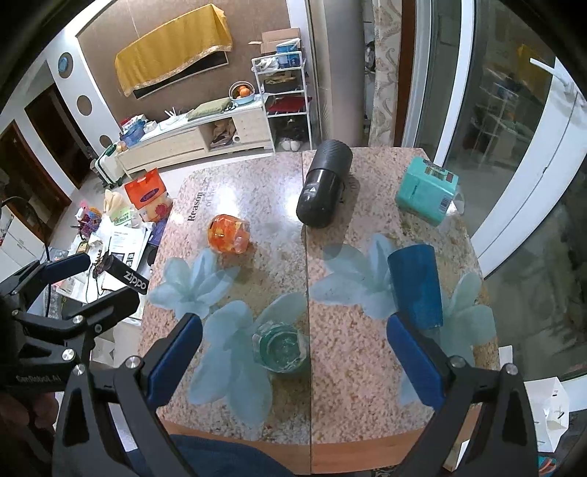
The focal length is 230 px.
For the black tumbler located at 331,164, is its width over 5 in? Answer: no
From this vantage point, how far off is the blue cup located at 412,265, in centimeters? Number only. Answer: 26.9
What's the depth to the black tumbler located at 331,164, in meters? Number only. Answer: 0.371
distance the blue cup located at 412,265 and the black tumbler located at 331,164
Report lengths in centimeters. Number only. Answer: 21.9
